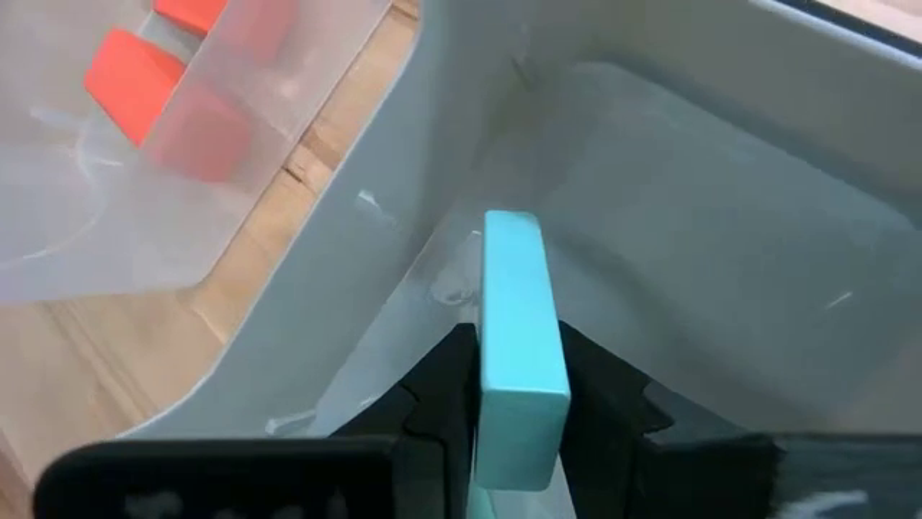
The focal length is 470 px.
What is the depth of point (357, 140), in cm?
12.0
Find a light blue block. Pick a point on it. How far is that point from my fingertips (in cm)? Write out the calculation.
Where the fingertips would meet: pixel (515, 340), depth ≈ 10.9 cm
Light blue block: pixel (515, 339), depth ≈ 8.6 cm
Ahead = object depth − fingertip depth = 8.6 − 10.9 = -2.3 cm
Right of the fingertips ≈ -0.2 cm
Down from the fingertips ≈ -0.4 cm
Distance = √(ahead² + right² + down²) = √((-2.3)² + (-0.2)² + (-0.4)²) = 2.3 cm
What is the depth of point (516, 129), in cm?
15.8
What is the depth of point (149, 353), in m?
0.22
